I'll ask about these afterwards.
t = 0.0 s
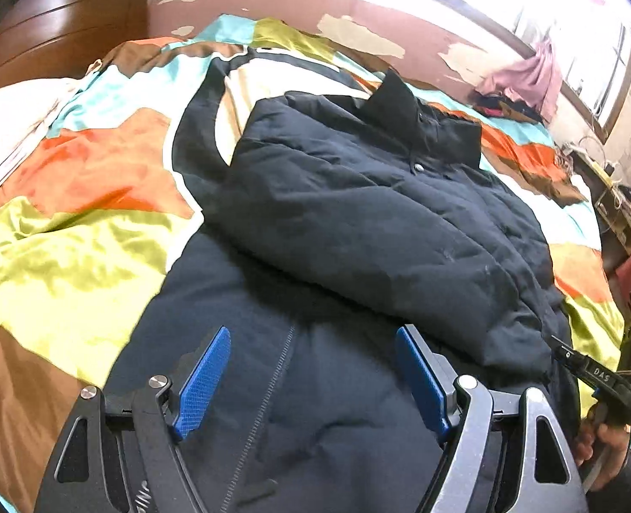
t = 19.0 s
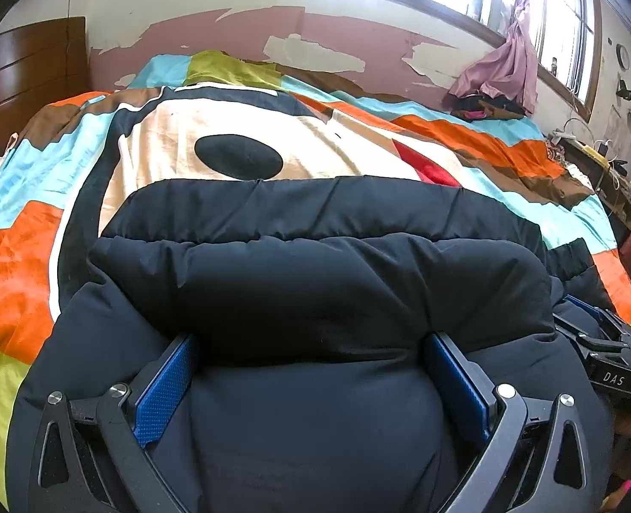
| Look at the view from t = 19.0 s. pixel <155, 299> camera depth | 10.1 cm |
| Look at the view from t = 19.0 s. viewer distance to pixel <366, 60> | 76.7 cm |
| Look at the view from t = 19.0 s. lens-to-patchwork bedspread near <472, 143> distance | 57.1 cm |
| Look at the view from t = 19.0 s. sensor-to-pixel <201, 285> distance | 9.9 cm |
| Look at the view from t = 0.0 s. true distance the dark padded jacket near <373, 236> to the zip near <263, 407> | 14.5 cm |
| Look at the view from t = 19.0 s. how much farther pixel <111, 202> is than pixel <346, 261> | 10.1 cm |
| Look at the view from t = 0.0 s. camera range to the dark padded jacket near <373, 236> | 20.1 cm |
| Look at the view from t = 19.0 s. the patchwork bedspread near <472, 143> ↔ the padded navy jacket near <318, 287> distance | 71.2 cm |
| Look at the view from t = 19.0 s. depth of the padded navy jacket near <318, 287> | 9.9 cm |
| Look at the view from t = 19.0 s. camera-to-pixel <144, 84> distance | 50.7 cm |
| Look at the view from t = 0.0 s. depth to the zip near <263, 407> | 12.9 cm |
